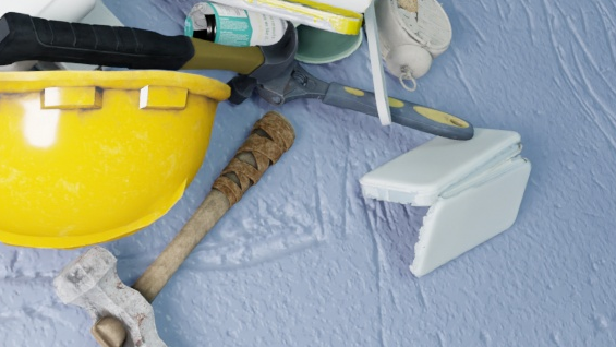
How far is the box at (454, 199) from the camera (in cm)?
106.5
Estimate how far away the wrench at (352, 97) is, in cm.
105.6
